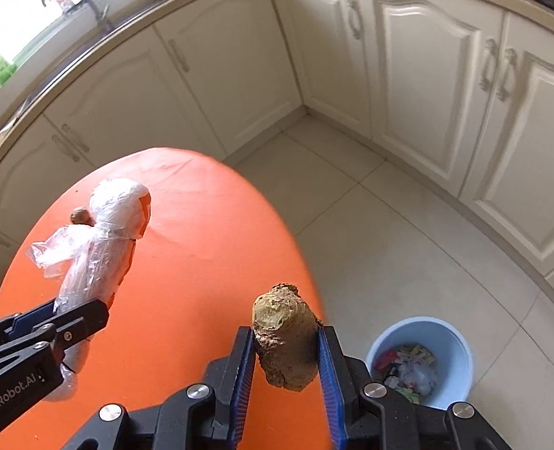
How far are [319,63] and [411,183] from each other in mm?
559

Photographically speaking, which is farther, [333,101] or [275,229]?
[333,101]

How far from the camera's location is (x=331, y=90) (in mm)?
1040

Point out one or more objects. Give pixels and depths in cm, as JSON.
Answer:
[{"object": "blue bin", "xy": [456, 350], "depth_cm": 51.6}]

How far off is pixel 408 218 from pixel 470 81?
53.2 cm

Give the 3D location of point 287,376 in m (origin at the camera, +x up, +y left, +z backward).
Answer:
(-0.058, -0.004, -0.103)

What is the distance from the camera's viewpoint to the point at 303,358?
0.341ft

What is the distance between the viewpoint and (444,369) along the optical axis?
0.585 meters

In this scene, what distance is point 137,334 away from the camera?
0.210 m

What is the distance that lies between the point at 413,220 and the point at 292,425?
3.024 feet

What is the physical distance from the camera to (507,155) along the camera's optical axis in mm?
554

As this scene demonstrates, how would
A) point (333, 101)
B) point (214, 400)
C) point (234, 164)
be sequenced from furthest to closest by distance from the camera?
point (234, 164) > point (333, 101) > point (214, 400)

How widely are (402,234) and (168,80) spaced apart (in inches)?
36.98

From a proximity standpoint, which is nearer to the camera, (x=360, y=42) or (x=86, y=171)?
(x=360, y=42)

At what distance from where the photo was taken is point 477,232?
84.1 cm

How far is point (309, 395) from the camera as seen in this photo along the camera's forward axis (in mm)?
155

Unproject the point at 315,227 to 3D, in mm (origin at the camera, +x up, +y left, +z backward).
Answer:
(-8, -135, -1024)

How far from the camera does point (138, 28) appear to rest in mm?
678
